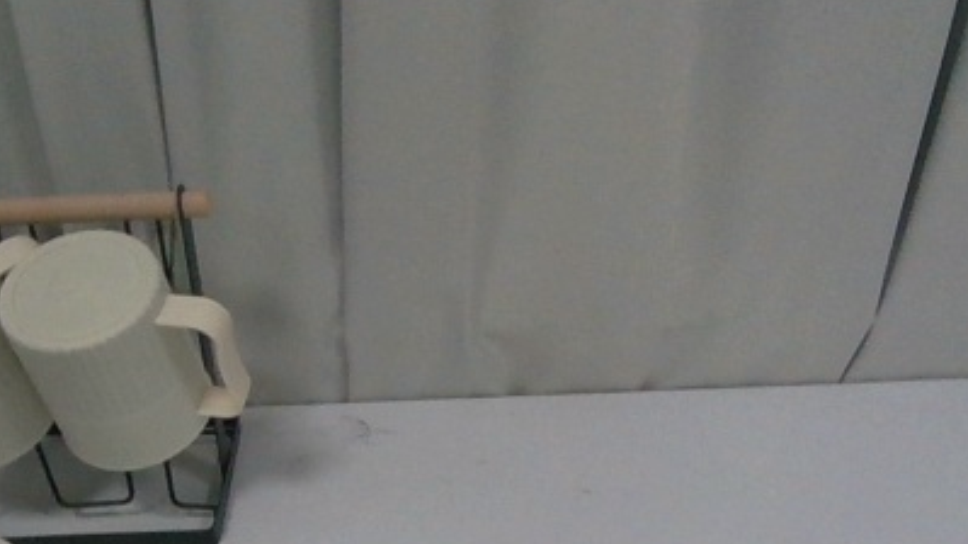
| the cup at pixel (93, 321) distance to camera | 420mm |
| the cup at pixel (93, 321) - width | 87mm |
